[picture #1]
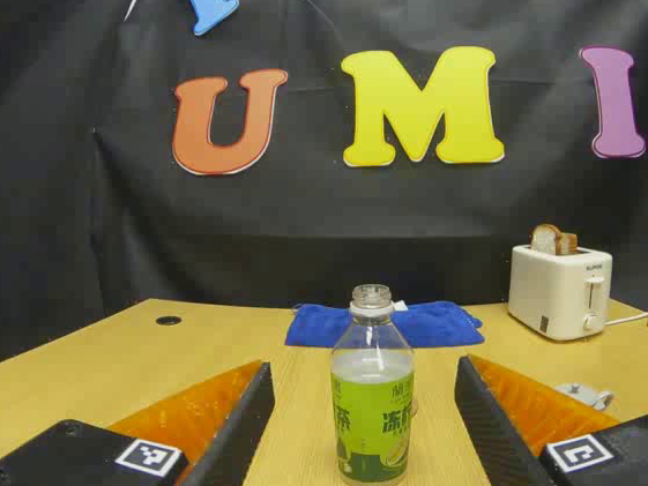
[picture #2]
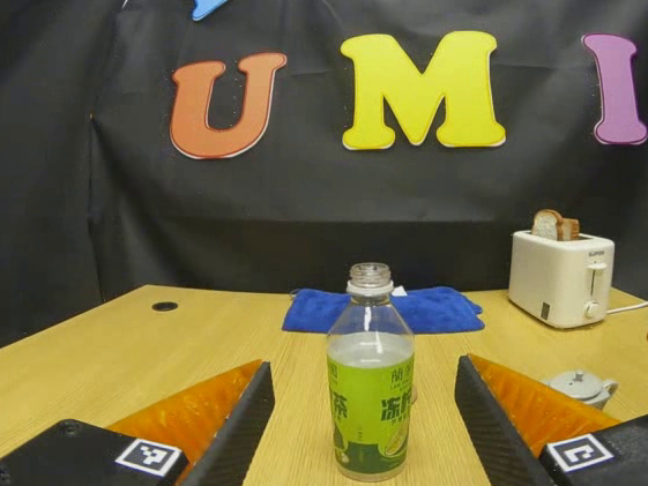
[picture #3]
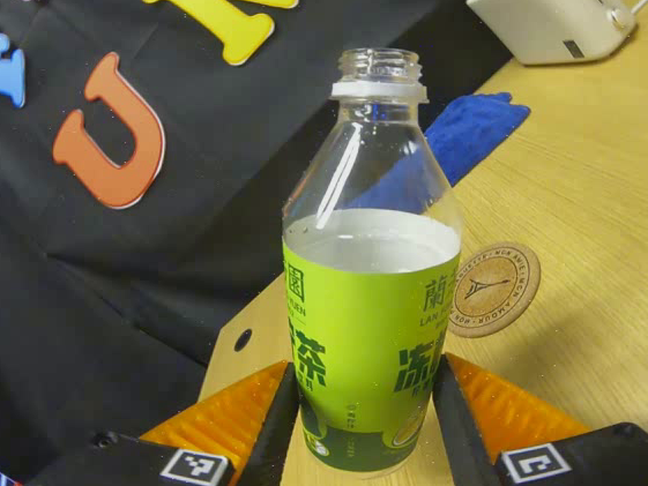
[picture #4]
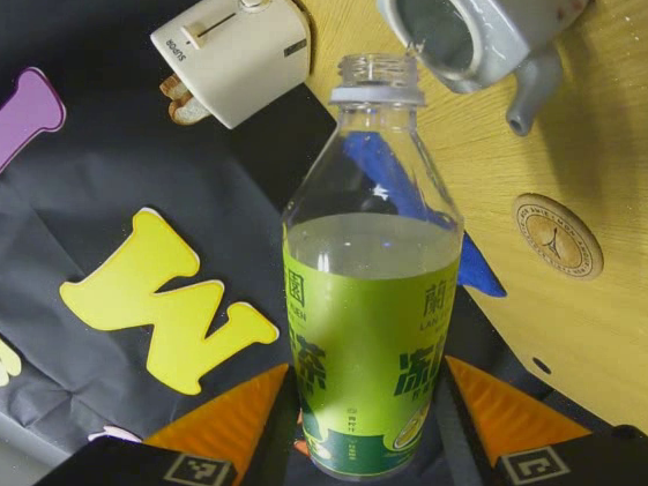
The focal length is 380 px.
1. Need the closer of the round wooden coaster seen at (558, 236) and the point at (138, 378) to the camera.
The round wooden coaster seen at (558, 236)
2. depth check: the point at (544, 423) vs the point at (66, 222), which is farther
The point at (66, 222)
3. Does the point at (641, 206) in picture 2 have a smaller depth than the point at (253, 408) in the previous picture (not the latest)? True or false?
False
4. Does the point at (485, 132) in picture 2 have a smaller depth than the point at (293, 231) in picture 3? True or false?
False
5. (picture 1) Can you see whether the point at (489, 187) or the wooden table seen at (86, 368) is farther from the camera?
The point at (489, 187)
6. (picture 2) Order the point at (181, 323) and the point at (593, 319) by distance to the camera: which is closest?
The point at (593, 319)
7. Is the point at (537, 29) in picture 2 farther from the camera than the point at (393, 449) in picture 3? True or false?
True
